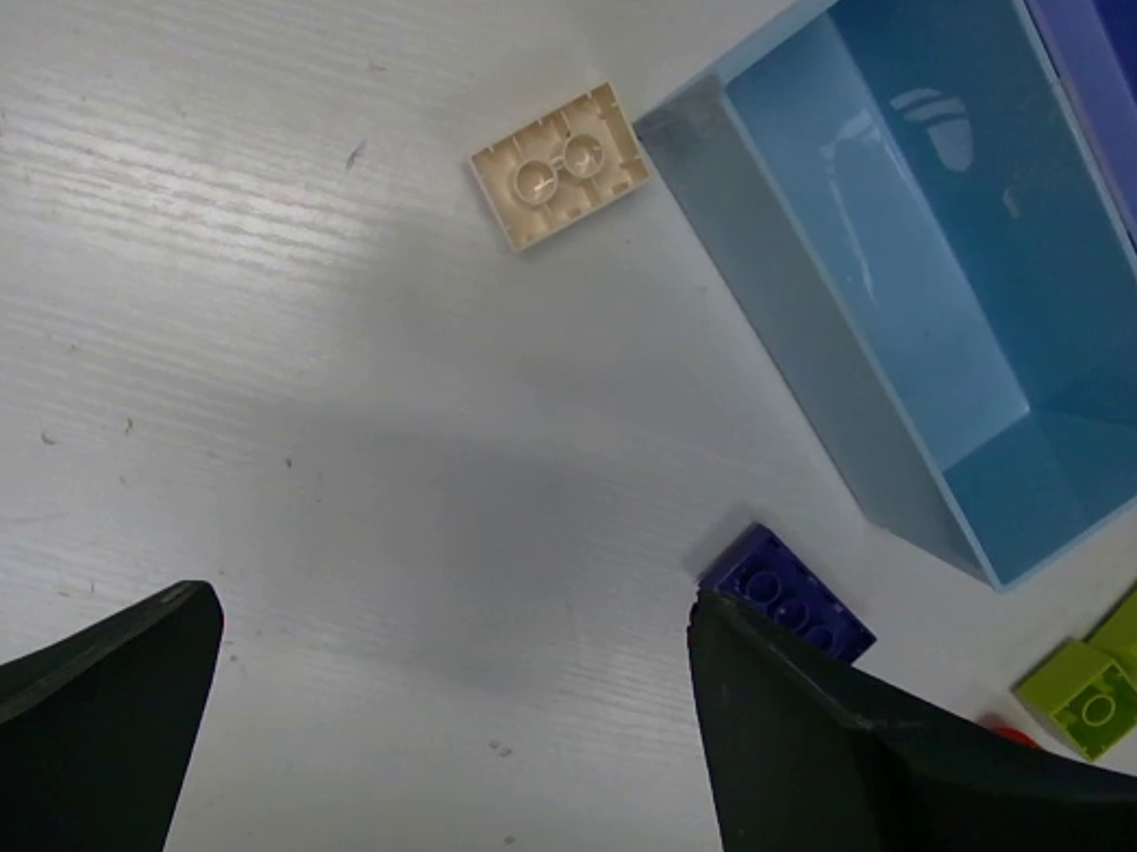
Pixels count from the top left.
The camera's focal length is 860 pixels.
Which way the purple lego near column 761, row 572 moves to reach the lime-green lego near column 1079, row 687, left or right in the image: right.
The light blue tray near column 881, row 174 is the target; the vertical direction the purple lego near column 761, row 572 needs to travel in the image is up.
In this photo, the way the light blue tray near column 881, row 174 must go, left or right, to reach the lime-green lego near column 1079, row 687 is right.
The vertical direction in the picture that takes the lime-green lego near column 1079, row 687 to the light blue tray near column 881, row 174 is up.
